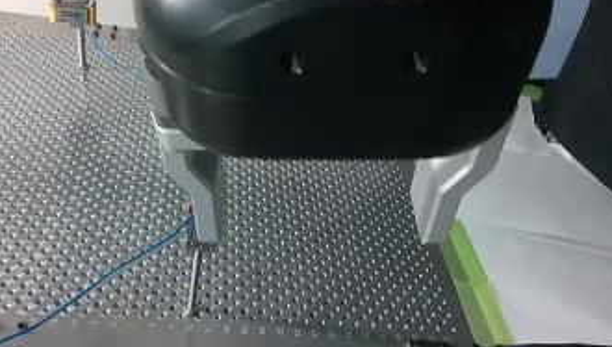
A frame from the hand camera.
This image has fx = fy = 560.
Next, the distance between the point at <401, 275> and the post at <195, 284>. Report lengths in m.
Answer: ~0.276m
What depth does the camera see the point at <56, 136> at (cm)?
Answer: About 79.0cm from the camera.
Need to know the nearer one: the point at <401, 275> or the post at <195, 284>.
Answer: The post at <195, 284> is the nearer one.
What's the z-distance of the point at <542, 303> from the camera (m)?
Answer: Its depth is about 0.739m.
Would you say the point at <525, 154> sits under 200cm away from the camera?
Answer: Yes
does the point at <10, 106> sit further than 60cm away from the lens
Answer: Yes
